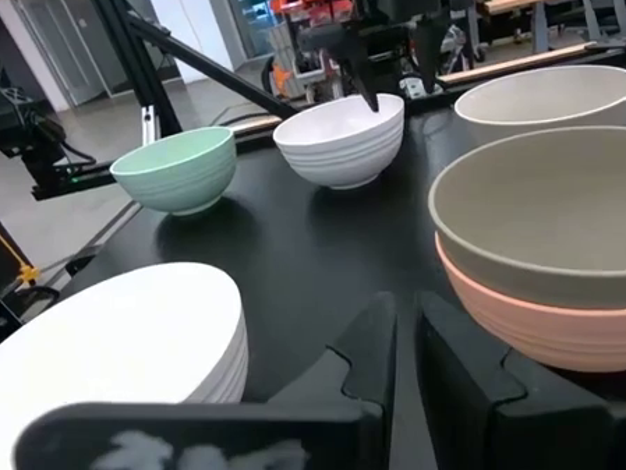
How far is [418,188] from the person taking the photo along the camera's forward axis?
1.524 feet

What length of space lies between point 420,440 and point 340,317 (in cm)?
11.7

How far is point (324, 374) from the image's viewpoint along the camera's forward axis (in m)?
0.066

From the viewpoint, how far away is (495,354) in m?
0.069

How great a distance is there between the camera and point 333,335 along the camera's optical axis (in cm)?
31.8

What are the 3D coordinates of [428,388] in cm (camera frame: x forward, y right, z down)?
(8.8, 2.3, 3.0)

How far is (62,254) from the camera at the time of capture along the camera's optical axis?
2.814 metres

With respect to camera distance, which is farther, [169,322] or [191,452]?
[169,322]

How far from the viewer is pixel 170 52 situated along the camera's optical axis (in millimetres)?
685

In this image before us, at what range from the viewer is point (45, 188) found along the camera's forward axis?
83.6 centimetres

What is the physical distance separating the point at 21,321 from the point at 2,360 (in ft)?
0.619

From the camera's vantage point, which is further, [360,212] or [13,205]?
[13,205]

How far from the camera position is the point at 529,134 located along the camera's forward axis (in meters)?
0.268

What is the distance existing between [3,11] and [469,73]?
576.6cm

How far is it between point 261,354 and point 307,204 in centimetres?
22.7

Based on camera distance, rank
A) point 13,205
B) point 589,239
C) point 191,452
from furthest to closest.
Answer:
1. point 13,205
2. point 589,239
3. point 191,452

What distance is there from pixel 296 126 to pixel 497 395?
518mm

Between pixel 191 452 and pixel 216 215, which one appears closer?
pixel 191 452

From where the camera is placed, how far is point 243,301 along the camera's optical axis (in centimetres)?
38.6

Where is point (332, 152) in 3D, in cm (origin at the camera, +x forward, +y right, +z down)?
(44.6, 2.0, -8.1)

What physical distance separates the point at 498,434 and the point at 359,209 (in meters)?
0.412

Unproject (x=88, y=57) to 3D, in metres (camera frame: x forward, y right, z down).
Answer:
(5.303, -2.495, -1.984)

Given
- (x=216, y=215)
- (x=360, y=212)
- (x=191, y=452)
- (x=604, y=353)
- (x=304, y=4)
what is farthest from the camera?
(x=304, y=4)
